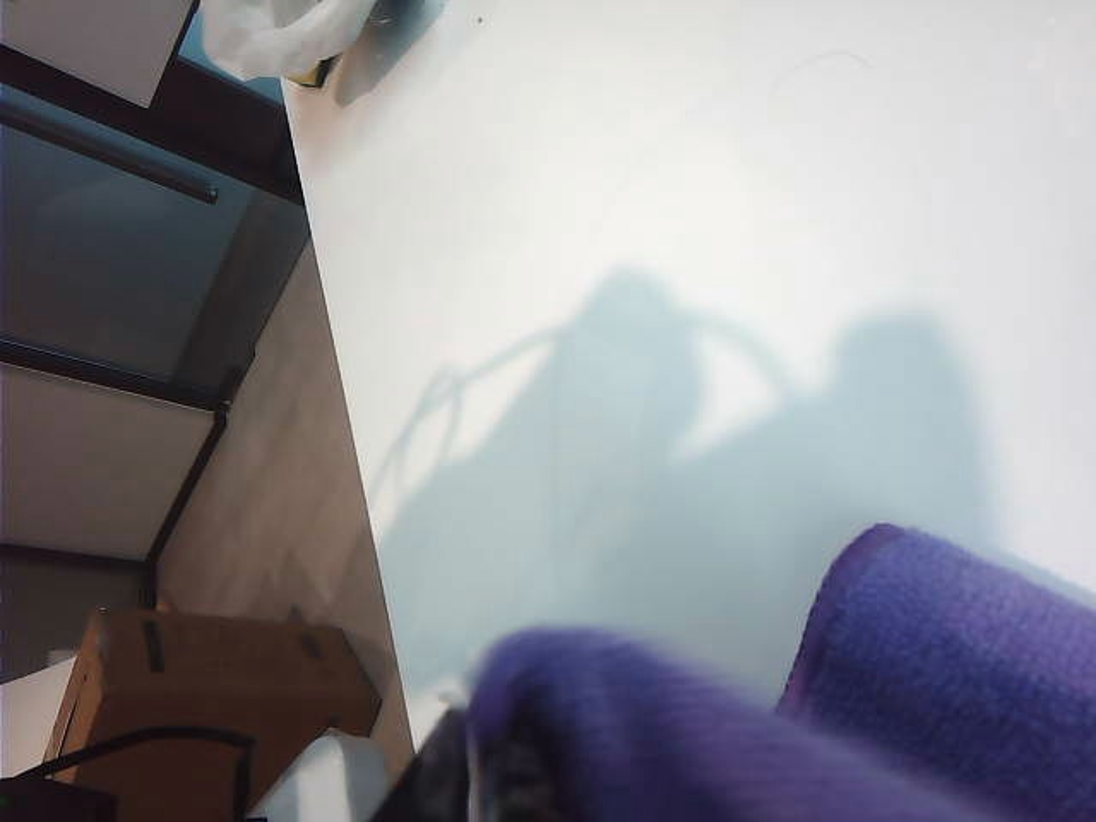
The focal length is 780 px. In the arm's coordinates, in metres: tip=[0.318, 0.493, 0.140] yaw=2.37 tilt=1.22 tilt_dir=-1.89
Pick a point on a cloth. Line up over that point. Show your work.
Cloth: pixel (942, 660)
Spot straight below the gripper: (894, 751)
Offset right in the picture ≈ 0.021 m
Offset up in the picture ≈ 0.012 m
Picture right, in the arm's axes = (cos(yaw), sin(yaw)) = (cos(2.37), sin(2.37)) = (-0.717, 0.697)
Picture up, in the arm's axes = (-sin(yaw), cos(yaw)) = (-0.697, -0.717)
Move = offset right * picture right + offset up * picture up = 0.021 * (-0.717, 0.697) + 0.012 * (-0.697, -0.717) = (-0.023, 0.006) m
Target = tip + move = (0.318, 0.493) + (-0.023, 0.006) = (0.295, 0.499) m
Distance to move = sqrt((-0.023)^2 + 0.006^2) = 0.024 m
Lined up already (within 0.02 m)? 0.024 >= 0.02, so no
